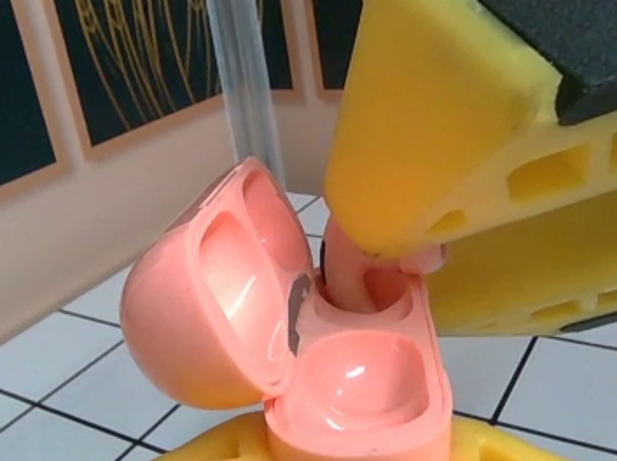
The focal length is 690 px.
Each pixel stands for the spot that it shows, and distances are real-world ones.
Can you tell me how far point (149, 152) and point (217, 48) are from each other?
0.165 metres

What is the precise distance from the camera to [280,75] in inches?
33.10

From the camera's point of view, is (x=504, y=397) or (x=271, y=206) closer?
(x=271, y=206)

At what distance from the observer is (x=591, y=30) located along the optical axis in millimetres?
69

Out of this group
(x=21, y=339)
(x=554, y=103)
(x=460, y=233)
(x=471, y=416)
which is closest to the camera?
(x=554, y=103)

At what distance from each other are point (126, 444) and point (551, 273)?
15.00 inches

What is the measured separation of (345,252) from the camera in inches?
4.02

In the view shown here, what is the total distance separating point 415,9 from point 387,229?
0.029 metres

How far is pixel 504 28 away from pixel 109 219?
68.6cm

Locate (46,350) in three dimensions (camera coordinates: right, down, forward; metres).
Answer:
(-0.210, 0.096, 0.567)

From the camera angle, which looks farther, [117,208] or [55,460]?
[117,208]

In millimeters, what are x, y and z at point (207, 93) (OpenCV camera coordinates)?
(-120, -164, 827)

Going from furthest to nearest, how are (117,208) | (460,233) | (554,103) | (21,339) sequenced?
(117,208) → (21,339) → (460,233) → (554,103)

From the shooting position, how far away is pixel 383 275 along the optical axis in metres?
0.100

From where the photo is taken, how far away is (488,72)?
2.95 inches

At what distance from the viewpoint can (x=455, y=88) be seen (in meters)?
0.079

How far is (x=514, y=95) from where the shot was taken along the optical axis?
0.072 m

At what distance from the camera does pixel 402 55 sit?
0.085 meters

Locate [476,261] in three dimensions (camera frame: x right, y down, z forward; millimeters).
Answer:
(32, 6, 132)

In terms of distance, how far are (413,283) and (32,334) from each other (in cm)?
55.9

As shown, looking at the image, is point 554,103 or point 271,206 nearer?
point 554,103

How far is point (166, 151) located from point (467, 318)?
688mm

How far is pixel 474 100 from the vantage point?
7.7 centimetres
